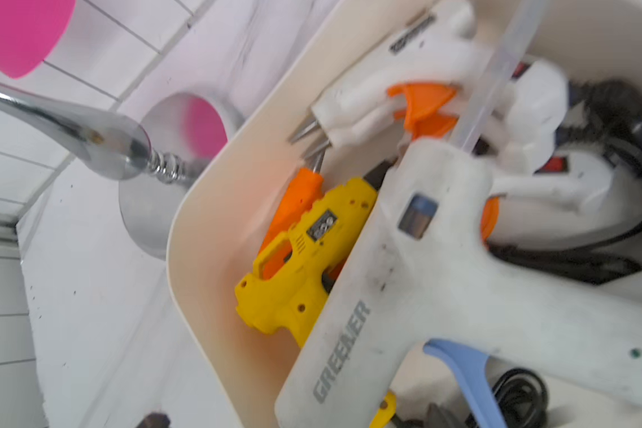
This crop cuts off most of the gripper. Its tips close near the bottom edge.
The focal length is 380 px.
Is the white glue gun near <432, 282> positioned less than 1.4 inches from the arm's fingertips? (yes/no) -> no
